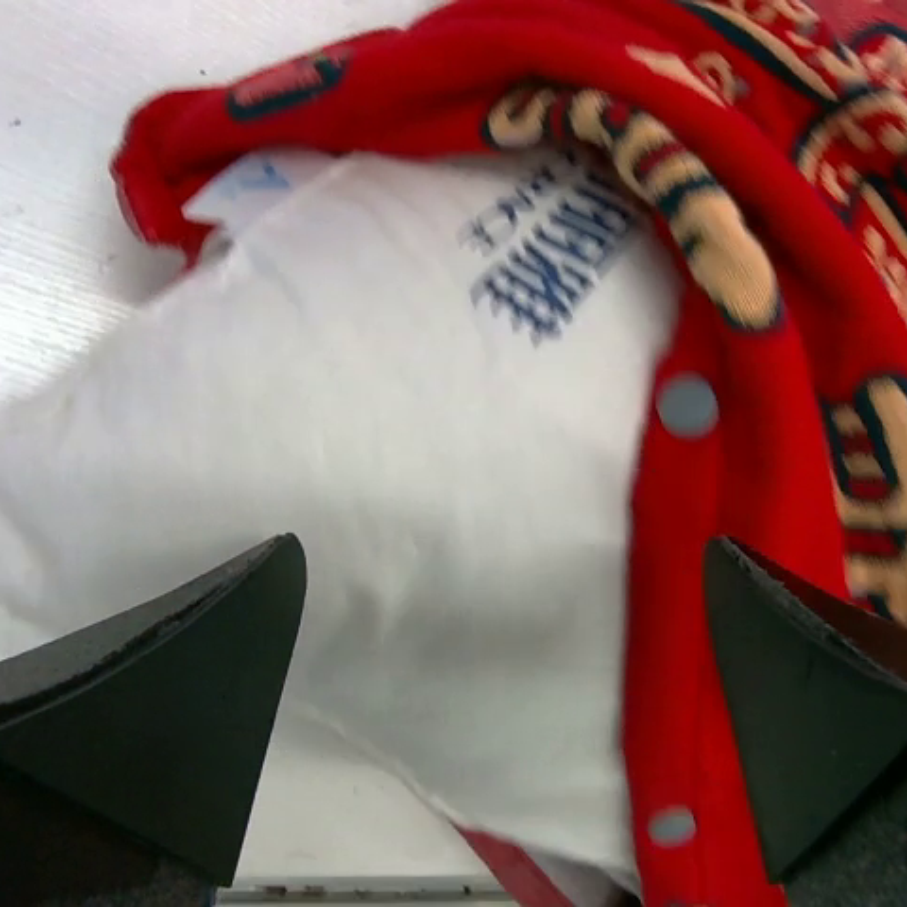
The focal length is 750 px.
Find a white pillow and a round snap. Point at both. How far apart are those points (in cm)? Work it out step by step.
White pillow: pixel (339, 388), depth: about 18.2 cm
Round snap: pixel (688, 407), depth: about 17.3 cm
Gap in the image plane: about 8.4 cm
Depth gap = 18.2 - 17.3 = 0.9 cm
Total distance = sqrt(gap in the image plane^2 + depth gap^2) = sqrt(8.4^2 + 0.9^2) = 8.4 cm
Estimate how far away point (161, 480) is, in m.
0.19
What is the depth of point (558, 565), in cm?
18.0
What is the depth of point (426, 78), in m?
0.19
